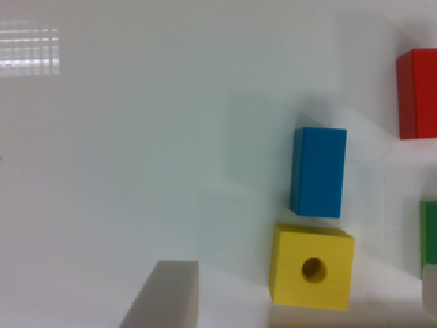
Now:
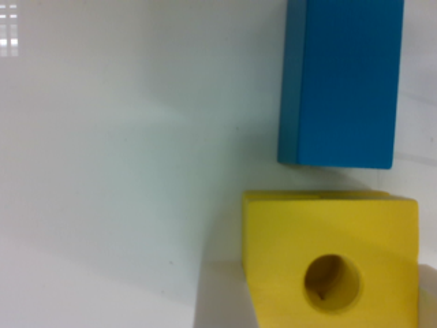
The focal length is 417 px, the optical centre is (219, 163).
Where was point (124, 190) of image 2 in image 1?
[215, 222]
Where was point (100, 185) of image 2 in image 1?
[203, 220]
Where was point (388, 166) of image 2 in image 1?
[338, 217]
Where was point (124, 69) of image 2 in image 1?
[216, 164]
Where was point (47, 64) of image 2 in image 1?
[179, 163]
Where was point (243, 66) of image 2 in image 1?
[273, 163]
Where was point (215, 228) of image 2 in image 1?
[258, 242]
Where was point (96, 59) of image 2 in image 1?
[202, 160]
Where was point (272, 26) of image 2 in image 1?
[287, 144]
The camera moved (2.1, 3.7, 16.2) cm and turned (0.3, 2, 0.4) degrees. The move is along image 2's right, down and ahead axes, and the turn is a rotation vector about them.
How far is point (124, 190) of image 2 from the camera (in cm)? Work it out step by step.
Match in image 1: (215, 222)
Lens distortion: small
Corrected for the turn = (215, 222) rotated by (-0.3, -2, -0.4) degrees = (201, 224)
Disparity in x = 201 - 124 = 77 px
Pixels from centre = 201 - 219 = -18 px
Depth = (focal length · move right - pixels from centre · move ahead) / disparity = (417 · 2.1 - (-18) · 16.2) / 77 = (875.7 - (-291.6)) / 77 = 1167.3 / 77 = 15.2 cm
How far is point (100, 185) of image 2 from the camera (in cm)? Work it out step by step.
Match in image 1: (203, 220)
Lens distortion: small
Corrected for the turn = (203, 220) rotated by (-0.3, -2, -0.4) degrees = (189, 223)
Disparity in x = 189 - 100 = 89 px
Pixels from centre = 189 - 219 = -30 px
Depth = (focal length · move right - pixels from centre · move ahead) / disparity = (417 · 2.1 - (-30) · 16.2) / 89 = (875.7 - (-486)) / 89 = 1361.7 / 89 = 15.3 cm
